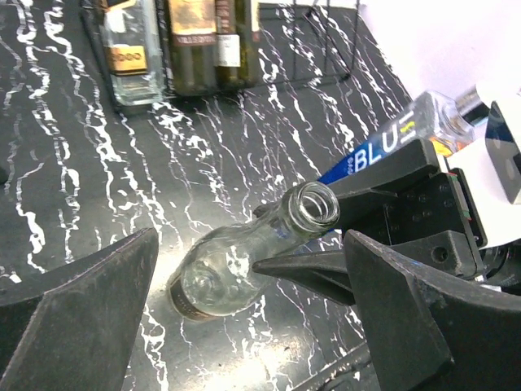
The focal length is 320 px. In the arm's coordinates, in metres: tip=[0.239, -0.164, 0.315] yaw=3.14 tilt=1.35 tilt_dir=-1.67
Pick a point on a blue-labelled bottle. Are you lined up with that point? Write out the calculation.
Blue-labelled bottle: pixel (391, 143)
Where the gripper would land if lowered vertically: (162, 309)
Offset right in the picture ≈ 0.184 m
Offset up in the picture ≈ 0.149 m
Picture right, in the arm's axes = (cos(yaw), sin(yaw)) = (cos(3.14), sin(3.14)) = (-1.000, 0.002)
Picture up, in the arm's axes = (-sin(yaw), cos(yaw)) = (-0.002, -1.000)
Move = offset right · picture right + offset up · picture up = 0.184 · (-1.000, 0.002) + 0.149 · (-0.002, -1.000) = (-0.184, -0.149) m
Goal = tip + move = (0.239, -0.164) + (-0.184, -0.149) = (0.055, -0.313) m
Distance to move = √((-0.184)² + (-0.149)²) = 0.237 m
Lined up (within 0.02 m)? 0.237 ≥ 0.02, so no
